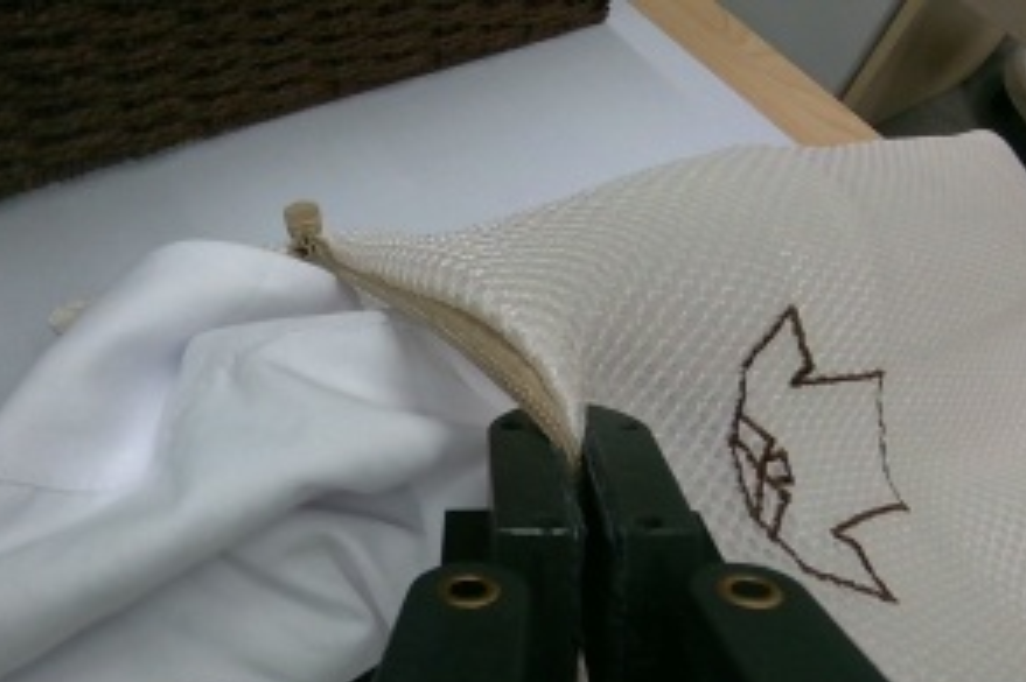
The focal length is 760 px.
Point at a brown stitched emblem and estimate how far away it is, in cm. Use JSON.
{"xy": [810, 498], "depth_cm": 22.0}
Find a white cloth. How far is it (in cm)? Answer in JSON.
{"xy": [173, 547], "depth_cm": 9.6}
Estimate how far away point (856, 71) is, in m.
1.291
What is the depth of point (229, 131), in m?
0.292
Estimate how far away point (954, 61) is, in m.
1.471
